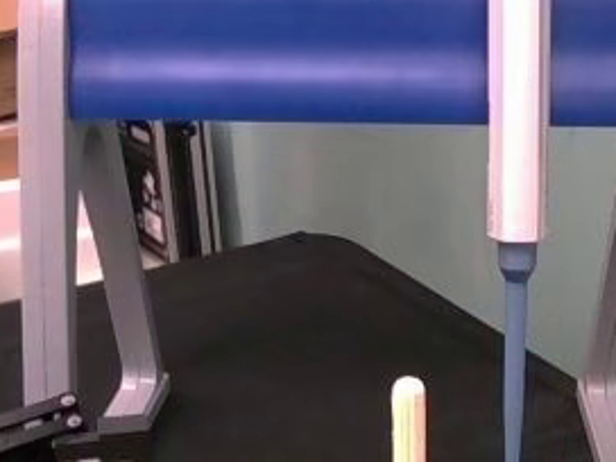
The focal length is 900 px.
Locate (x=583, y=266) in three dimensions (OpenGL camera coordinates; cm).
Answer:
(28.8, -3.7, -92.1)

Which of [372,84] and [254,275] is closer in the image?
[372,84]

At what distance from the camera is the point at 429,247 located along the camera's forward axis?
1.16m

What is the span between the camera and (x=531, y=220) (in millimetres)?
353

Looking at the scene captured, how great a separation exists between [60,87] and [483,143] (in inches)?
27.55

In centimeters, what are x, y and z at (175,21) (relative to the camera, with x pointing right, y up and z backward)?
(-5.7, 9.1, -38.8)

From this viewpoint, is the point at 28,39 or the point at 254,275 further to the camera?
the point at 254,275

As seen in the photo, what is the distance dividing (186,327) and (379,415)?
0.18 meters

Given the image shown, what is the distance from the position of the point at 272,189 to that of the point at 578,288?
0.71 metres

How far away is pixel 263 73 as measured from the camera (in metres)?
0.39

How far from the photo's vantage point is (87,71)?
1.296 feet

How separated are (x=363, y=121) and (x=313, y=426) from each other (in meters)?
0.22

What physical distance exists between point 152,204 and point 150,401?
45.46 inches

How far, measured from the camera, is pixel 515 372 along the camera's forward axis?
37.6 cm

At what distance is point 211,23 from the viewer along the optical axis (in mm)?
386

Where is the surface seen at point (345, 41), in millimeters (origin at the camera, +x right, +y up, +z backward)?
(16, 81, -380)

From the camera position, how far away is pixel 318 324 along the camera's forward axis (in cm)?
64.7

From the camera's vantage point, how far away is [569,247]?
93.2 centimetres

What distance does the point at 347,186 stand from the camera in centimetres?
131.4

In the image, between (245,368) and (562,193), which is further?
(562,193)

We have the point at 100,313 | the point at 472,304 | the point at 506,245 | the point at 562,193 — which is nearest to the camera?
the point at 506,245

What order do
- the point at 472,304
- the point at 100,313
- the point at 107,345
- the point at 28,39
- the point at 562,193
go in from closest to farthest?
the point at 28,39
the point at 107,345
the point at 100,313
the point at 562,193
the point at 472,304

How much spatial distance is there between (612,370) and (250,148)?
1123 mm
